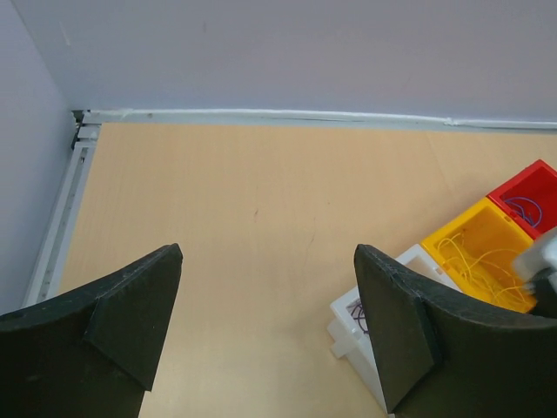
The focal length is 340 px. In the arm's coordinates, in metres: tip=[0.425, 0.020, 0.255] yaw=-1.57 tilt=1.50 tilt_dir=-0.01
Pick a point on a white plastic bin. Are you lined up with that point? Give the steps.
White plastic bin: pixel (346, 328)
Going straight down, the gripper lands at: (252, 365)
Gap right in the image ≈ 0.081 m
Gap up in the image ≈ 0.017 m
Image right, in the arm's axes = (cos(yaw), sin(yaw)) = (cos(-1.57), sin(-1.57)) = (0.001, -1.000)
Image up, in the arm's axes = (-sin(yaw), cos(yaw)) = (1.000, 0.001)
Move = gap right × image right + gap up × image up = 0.081 × (0.001, -1.000) + 0.017 × (1.000, 0.001) = (0.017, -0.081) m
New position = tip + move = (0.425, 0.020) + (0.017, -0.081) = (0.442, -0.061) m
Length of the move = √(0.017² + (-0.081)²) = 0.083 m
Lined up (within 0.02 m)? 0.083 ≥ 0.02, so no
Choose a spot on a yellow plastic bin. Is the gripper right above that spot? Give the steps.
Yellow plastic bin: pixel (476, 247)
Going straight down, the gripper lands at: (252, 365)
Gap right in the image ≈ 0.277 m
Gap up in the image ≈ 0.137 m
Image right, in the arm's axes = (cos(yaw), sin(yaw)) = (cos(-1.57), sin(-1.57)) = (0.001, -1.000)
Image up, in the arm's axes = (-sin(yaw), cos(yaw)) = (1.000, 0.001)
Move = gap right × image right + gap up × image up = 0.277 × (0.001, -1.000) + 0.137 × (1.000, 0.001) = (0.137, -0.277) m
New position = tip + move = (0.425, 0.020) + (0.137, -0.277) = (0.562, -0.257) m
Length of the move = √(0.137² + (-0.277)²) = 0.309 m
Lined up (within 0.02 m)? 0.309 ≥ 0.02, so no
